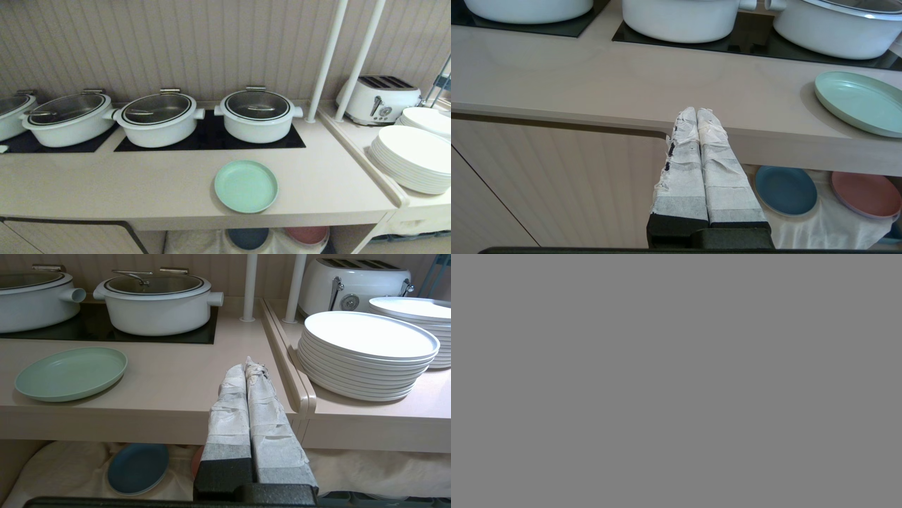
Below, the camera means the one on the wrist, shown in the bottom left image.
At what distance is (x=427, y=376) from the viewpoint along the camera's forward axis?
0.514 meters

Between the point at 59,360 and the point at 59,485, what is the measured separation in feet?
1.437

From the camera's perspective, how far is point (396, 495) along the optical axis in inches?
27.64

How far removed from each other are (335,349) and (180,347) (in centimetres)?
36.8

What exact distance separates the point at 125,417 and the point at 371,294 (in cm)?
73.9

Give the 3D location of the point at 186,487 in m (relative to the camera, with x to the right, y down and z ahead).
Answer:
(-0.126, 0.321, 0.686)

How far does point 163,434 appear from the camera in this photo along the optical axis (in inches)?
16.81

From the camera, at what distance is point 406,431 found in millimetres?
419

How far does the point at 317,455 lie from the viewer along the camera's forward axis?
0.611 meters

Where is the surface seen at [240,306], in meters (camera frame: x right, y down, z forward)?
(0.048, -0.291, 0.880)

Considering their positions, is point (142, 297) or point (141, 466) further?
point (141, 466)

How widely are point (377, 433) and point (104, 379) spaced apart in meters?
0.547

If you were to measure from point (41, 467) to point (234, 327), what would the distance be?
0.779 meters

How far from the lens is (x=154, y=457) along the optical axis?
0.756 m

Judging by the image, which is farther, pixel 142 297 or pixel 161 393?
pixel 142 297

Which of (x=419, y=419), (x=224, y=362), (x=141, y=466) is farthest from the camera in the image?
(x=141, y=466)

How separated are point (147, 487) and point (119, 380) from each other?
1.219ft

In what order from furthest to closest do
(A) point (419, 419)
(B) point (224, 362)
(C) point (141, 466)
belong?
(C) point (141, 466) → (B) point (224, 362) → (A) point (419, 419)

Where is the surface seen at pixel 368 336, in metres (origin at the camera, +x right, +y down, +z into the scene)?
(0.270, -0.087, 0.434)

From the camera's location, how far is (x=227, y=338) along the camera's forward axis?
2.119 ft

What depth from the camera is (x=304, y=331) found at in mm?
477

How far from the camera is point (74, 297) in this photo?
2.245 ft
